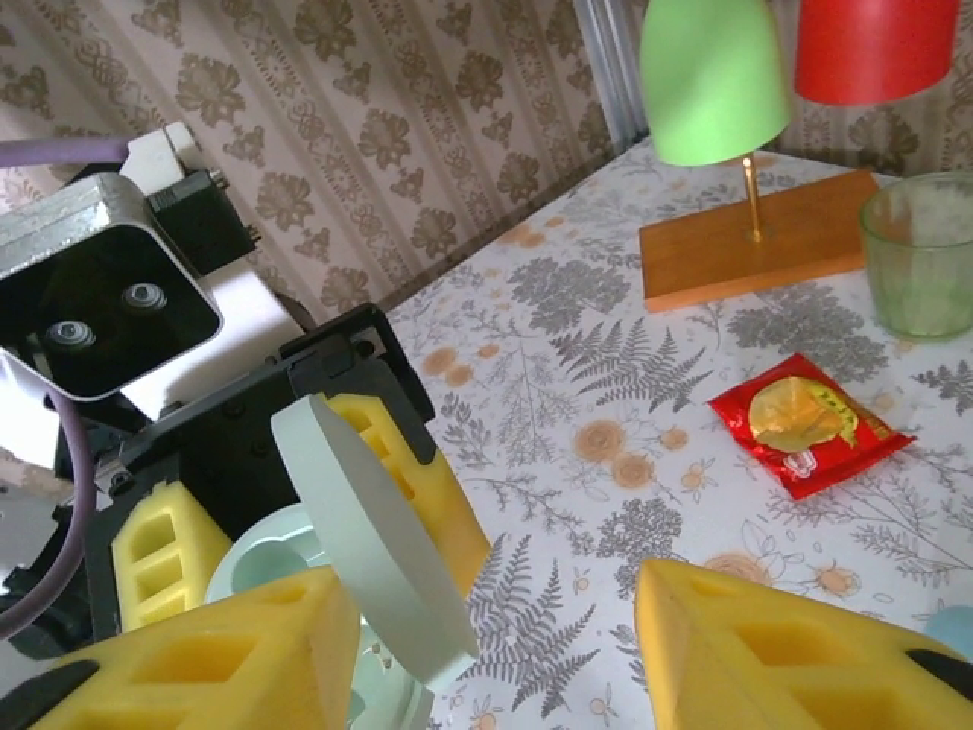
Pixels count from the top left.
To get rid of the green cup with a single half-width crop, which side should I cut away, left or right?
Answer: Right
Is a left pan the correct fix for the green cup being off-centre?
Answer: No
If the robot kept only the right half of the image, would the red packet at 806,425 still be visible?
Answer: Yes
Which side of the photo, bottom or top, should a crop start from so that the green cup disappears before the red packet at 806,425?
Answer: Top
